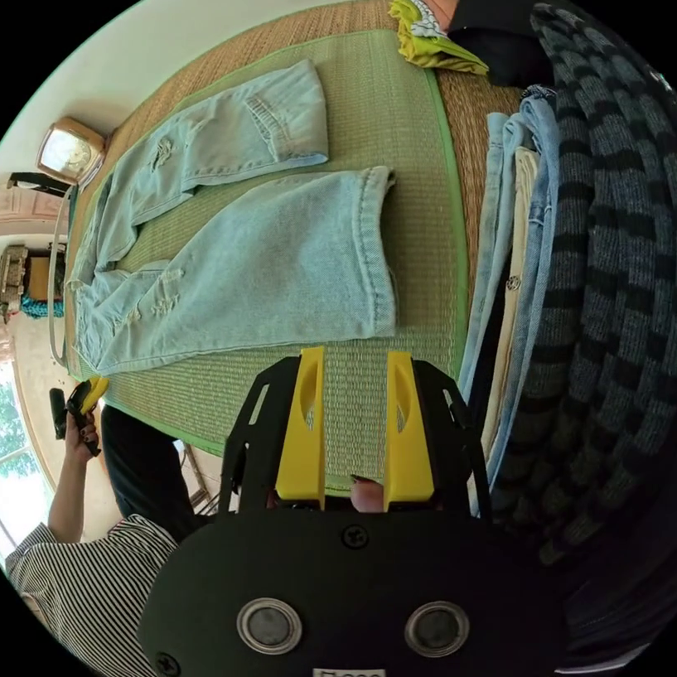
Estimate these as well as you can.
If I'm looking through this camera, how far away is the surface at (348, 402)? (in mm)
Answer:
The camera is separated from the surface at (348, 402) by 231 millimetres.
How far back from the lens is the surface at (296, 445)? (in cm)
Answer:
The surface at (296, 445) appears at a camera distance of 6.9 centimetres.
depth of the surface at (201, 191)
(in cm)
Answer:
The z-distance from the camera to the surface at (201, 191) is 28.0 centimetres.
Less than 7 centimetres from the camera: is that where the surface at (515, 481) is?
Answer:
no
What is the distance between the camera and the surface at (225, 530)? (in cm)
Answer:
The surface at (225, 530) appears at a camera distance of 4.1 centimetres.
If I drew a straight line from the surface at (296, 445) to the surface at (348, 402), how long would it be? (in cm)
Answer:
Measured in 3D, the distance from the surface at (296, 445) to the surface at (348, 402) is 16.6 centimetres.
